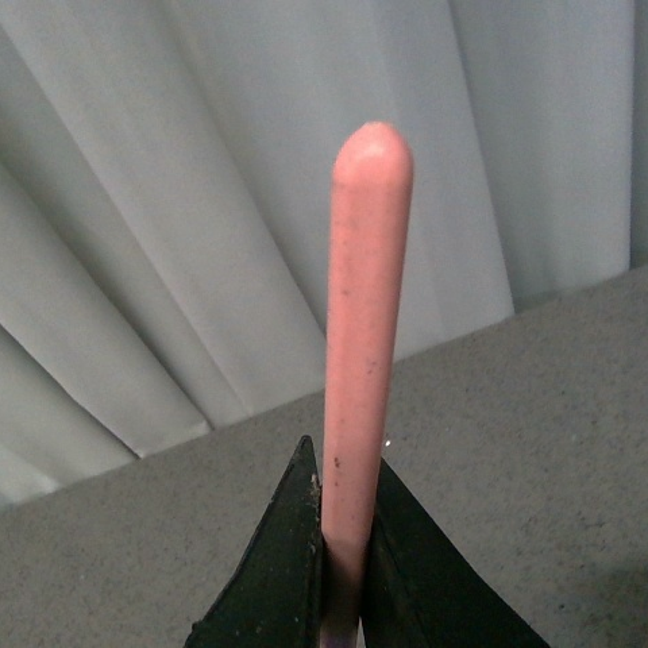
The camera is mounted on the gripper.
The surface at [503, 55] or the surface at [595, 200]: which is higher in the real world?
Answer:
It's the surface at [503, 55].
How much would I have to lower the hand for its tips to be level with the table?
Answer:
I'd estimate 294 millimetres.
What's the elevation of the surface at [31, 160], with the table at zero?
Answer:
It's 293 millimetres up.
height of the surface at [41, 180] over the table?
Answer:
It's 278 millimetres up.
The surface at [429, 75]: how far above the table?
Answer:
Its height is 236 millimetres.
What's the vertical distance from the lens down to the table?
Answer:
The camera is at 374 millimetres.
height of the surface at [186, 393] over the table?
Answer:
Its height is 46 millimetres.
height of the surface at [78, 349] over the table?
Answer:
Its height is 160 millimetres.
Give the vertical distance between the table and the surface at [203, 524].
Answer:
It's 0 millimetres up.
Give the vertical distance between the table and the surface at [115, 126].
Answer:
Its height is 297 millimetres.
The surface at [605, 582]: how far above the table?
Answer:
Its height is 0 millimetres.
